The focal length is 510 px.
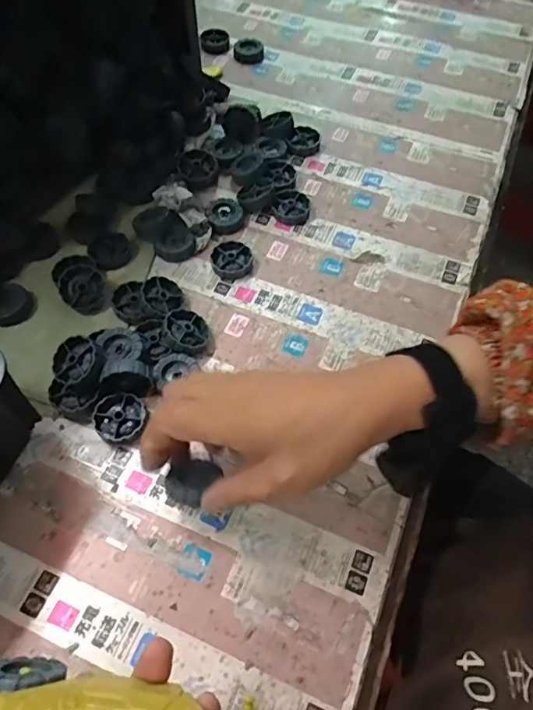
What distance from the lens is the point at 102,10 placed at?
0.497m

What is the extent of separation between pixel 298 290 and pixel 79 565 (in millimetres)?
284

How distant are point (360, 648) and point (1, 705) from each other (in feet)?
0.679

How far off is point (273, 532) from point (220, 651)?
8.0 centimetres

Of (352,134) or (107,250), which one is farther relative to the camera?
(352,134)

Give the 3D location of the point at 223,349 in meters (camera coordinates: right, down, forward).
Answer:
(-0.037, -0.004, 0.439)

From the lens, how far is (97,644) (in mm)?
322

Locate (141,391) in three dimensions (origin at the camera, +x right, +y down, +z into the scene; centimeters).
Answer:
(-9.8, 2.9, 40.0)

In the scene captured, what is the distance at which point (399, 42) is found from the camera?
64.1 centimetres

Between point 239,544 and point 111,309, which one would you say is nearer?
point 239,544

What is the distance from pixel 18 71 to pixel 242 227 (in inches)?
9.93

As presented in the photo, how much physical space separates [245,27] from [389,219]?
0.399 meters

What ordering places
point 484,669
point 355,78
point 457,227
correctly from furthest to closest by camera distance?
point 355,78
point 457,227
point 484,669

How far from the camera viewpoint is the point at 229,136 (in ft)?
1.826

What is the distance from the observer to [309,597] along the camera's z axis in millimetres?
339

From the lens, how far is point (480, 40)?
23.02 inches

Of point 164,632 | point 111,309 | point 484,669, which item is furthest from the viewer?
point 111,309

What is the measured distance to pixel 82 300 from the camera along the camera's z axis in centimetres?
44.5

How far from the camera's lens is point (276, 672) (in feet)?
1.040

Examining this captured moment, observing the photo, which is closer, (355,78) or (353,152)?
(353,152)

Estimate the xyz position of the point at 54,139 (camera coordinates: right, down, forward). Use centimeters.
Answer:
(-20.3, -20.7, 49.0)

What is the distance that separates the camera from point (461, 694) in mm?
295

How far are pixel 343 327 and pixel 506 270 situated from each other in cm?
94.7
